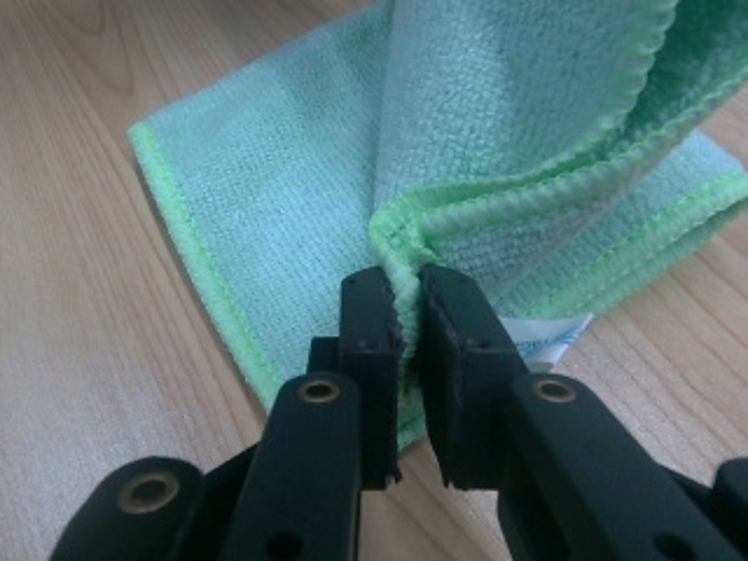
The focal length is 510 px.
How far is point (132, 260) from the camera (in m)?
0.145
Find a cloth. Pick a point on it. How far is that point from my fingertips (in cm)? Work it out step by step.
Where the fingertips would meet: at (399, 309), depth ~ 11.2 cm
Cloth: at (452, 134), depth ~ 10.2 cm
Ahead = object depth - fingertip depth = 10.2 - 11.2 = -1.0 cm
Right of the fingertips ~ 1.0 cm
Down from the fingertips ~ -3.6 cm
Distance = sqrt(ahead**2 + right**2 + down**2) = sqrt((-1.0)**2 + 1.0**2 + (-3.6)**2) = 3.9 cm
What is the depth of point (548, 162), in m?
0.095
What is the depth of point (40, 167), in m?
0.166
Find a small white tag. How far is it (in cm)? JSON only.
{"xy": [543, 337], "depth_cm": 9.8}
